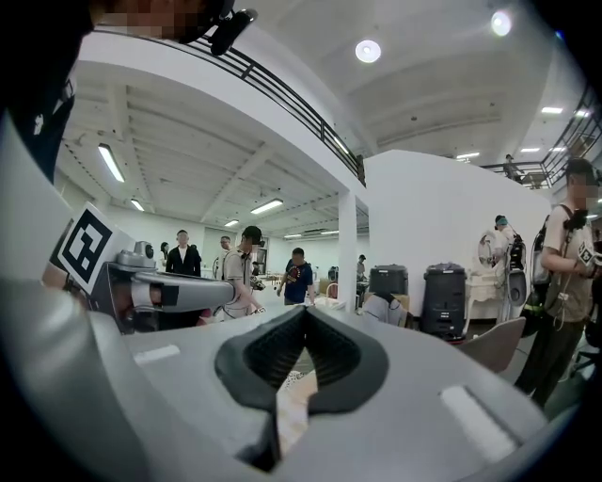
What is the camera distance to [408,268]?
7.502ft

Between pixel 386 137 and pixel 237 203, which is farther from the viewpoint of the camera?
pixel 386 137

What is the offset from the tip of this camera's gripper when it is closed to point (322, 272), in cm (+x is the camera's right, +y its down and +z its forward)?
(69.1, 137.8, 549.3)

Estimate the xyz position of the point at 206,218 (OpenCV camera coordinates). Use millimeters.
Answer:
(-3627, -663, 4616)

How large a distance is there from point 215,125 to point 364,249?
5.393 m

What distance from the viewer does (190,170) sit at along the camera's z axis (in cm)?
203.2

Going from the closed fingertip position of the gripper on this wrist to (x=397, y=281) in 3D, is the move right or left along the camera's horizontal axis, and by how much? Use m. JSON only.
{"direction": "right", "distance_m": 1.341}

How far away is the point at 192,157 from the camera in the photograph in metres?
1.719

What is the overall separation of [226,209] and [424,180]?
16.943ft

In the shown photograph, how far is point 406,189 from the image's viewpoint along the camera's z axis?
8.132 ft

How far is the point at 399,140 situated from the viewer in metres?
4.647

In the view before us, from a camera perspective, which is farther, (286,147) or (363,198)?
(363,198)

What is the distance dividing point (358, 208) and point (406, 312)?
109.26 inches

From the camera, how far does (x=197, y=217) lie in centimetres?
465.1

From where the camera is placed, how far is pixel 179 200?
3.194 m

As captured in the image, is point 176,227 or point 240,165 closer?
point 240,165

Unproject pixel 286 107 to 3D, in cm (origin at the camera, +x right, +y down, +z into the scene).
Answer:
(-27.9, -192.4, 168.7)

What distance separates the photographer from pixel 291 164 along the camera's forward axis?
208.1 centimetres

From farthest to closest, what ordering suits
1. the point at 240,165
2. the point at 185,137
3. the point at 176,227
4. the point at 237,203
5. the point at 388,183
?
1. the point at 176,227
2. the point at 237,203
3. the point at 388,183
4. the point at 240,165
5. the point at 185,137

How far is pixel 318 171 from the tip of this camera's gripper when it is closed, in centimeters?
205.2

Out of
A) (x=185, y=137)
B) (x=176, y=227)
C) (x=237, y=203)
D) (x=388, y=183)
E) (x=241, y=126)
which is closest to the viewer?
(x=241, y=126)

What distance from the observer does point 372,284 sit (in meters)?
2.063

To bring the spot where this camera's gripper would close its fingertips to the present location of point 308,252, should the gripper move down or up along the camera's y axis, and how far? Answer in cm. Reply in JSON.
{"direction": "down", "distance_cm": 62.7}

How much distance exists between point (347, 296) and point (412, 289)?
1.319 metres

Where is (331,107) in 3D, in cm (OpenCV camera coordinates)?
(71.6, -350.4, 305.5)

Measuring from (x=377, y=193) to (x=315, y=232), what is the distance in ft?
9.751

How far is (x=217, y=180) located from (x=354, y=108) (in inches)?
186.94
